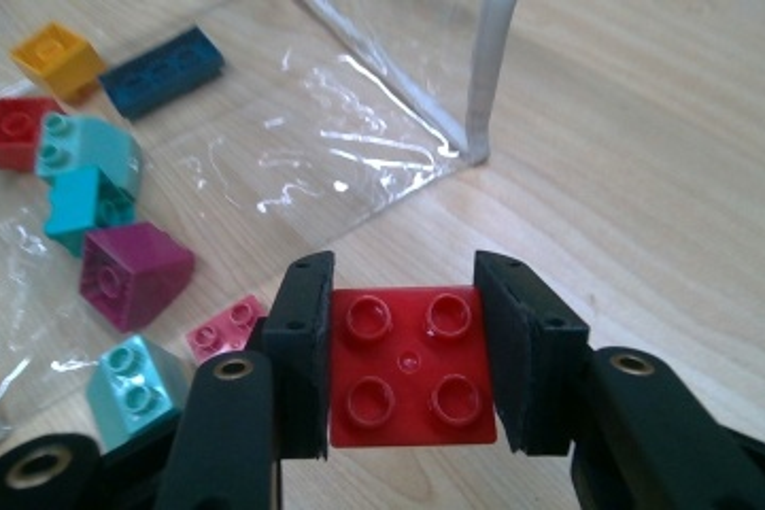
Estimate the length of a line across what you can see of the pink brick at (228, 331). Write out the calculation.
True span: about 3.1 cm
Endpoints: (195, 353), (263, 310)
Span in pixels = sqrt((263 - 195)^2 + (353 - 310)^2) = 80 px
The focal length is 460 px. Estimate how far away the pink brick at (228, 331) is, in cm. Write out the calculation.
Distance from the camera = focal length * true span / span in pixels = 460 * 3.1 / 80 = 17.8 cm
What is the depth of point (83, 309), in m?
0.202
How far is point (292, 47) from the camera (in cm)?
27.1
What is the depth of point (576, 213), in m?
0.210
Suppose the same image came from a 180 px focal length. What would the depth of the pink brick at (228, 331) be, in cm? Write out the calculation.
Distance from the camera = focal length * true span / span in pixels = 180 * 3.1 / 80 = 7.0 cm
